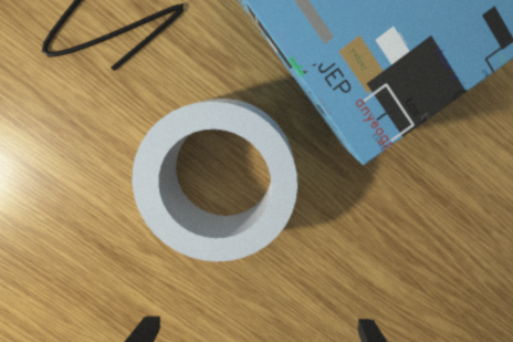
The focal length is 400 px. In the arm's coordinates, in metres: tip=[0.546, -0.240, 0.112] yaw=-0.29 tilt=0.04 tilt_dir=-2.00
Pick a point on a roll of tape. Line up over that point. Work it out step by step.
Roll of tape: at (195, 221)
Where the gripper would land: (267, 221)
Offset right in the image ≈ -0.053 m
Offset up in the image ≈ -0.008 m
Image right, in the arm's axes = (cos(yaw), sin(yaw)) = (cos(-0.29), sin(-0.29)) = (0.958, -0.286)
Image up, in the arm's axes = (-sin(yaw), cos(yaw)) = (0.286, 0.958)
Move = offset right × image right + offset up × image up = -0.053 × (0.958, -0.286) + (-0.008) × (0.286, 0.958) = (-0.053, 0.007) m
Goal = tip + move = (0.546, -0.240) + (-0.053, 0.007) = (0.493, -0.233) m
Distance to move = √((-0.053)² + 0.007²) = 0.053 m
Lined up before the move (within 0.02 m)? 0.053 ≥ 0.02, so no
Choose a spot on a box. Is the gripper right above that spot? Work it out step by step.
Box: at (379, 9)
Where the gripper would land: (267, 221)
Offset right in the image ≈ 0.059 m
Offset up in the image ≈ 0.132 m
Image right, in the arm's axes = (cos(yaw), sin(yaw)) = (cos(-0.29), sin(-0.29)) = (0.958, -0.286)
Image up, in the arm's axes = (-sin(yaw), cos(yaw)) = (0.286, 0.958)
Move = offset right × image right + offset up × image up = 0.059 × (0.958, -0.286) + 0.132 × (0.286, 0.958) = (0.094, 0.110) m
Goal = tip + move = (0.546, -0.240) + (0.094, 0.110) = (0.640, -0.130) m
Distance to move = √(0.094² + 0.110²) = 0.145 m
Lined up (within 0.02 m)? 0.145 ≥ 0.02, so no
